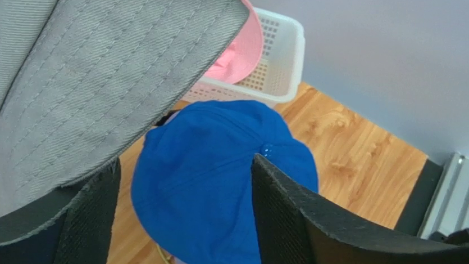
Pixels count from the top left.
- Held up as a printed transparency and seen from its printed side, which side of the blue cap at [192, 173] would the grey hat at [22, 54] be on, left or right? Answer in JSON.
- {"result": "left"}
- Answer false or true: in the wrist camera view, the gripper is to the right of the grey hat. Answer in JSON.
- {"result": "true"}
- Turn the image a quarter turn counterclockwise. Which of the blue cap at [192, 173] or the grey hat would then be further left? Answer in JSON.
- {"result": "the grey hat"}
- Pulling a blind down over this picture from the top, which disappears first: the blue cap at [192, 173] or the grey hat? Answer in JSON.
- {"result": "the grey hat"}
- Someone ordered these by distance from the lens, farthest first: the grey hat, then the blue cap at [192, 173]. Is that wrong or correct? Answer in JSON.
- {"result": "wrong"}
